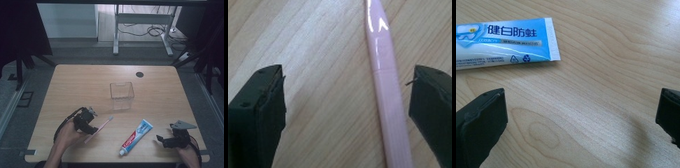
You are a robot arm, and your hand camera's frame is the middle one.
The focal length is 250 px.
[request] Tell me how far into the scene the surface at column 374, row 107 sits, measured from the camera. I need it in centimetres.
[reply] 13.5cm
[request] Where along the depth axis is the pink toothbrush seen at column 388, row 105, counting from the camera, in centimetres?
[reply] 13.3cm
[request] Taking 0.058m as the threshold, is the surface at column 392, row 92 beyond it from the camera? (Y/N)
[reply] Y
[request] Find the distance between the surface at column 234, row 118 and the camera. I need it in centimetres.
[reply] 7.3cm
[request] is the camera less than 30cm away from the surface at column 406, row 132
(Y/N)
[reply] Y
